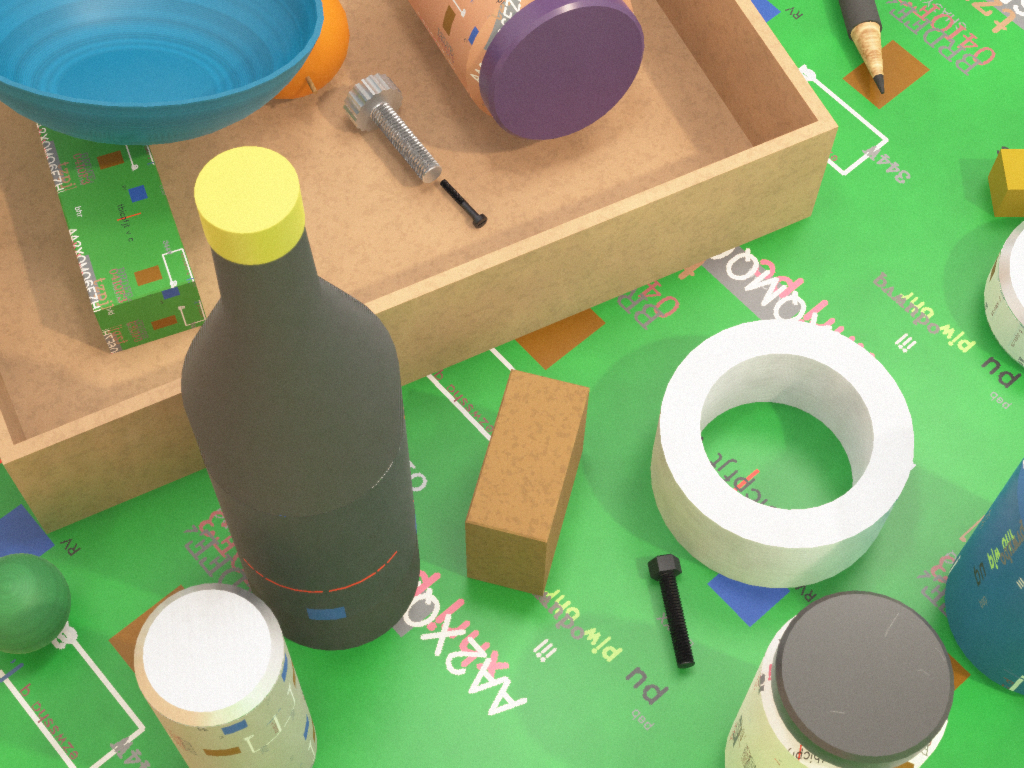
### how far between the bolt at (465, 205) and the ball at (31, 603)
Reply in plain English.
Going straight from the bolt at (465, 205) to the ball at (31, 603) covers 28.5 cm.

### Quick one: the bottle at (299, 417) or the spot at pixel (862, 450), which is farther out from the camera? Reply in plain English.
In terms of distance to the camera, between the spot at pixel (862, 450) and the bottle at (299, 417) the larger belongs to the spot at pixel (862, 450).

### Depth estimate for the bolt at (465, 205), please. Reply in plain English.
Along the camera's viewing axis, the bolt at (465, 205) is 82.3 cm out.

